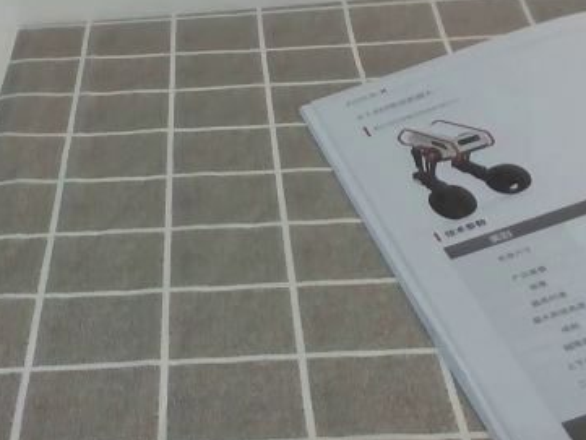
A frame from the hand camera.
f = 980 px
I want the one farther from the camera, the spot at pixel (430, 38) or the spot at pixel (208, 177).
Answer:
The spot at pixel (430, 38)
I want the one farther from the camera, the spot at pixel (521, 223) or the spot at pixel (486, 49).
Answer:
The spot at pixel (486, 49)
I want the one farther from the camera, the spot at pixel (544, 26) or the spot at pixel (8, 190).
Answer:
The spot at pixel (544, 26)
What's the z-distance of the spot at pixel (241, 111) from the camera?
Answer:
51.0 cm
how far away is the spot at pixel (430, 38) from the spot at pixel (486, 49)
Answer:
3.6 cm
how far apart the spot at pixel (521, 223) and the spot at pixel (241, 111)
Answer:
16.2 cm
